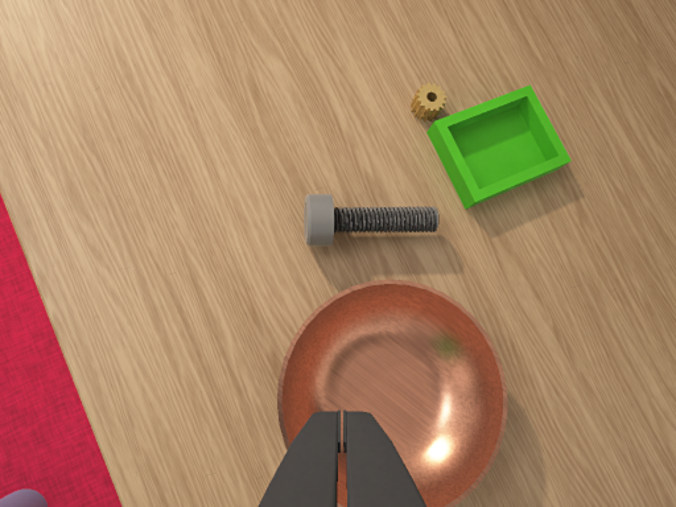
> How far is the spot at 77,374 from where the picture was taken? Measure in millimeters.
344 mm.
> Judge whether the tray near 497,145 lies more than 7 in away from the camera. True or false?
True.
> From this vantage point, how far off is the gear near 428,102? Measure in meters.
0.402 m.
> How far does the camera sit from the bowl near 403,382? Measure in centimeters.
36.9 cm.
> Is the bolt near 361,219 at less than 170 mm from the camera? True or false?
False.
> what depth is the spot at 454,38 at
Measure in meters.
0.440 m.
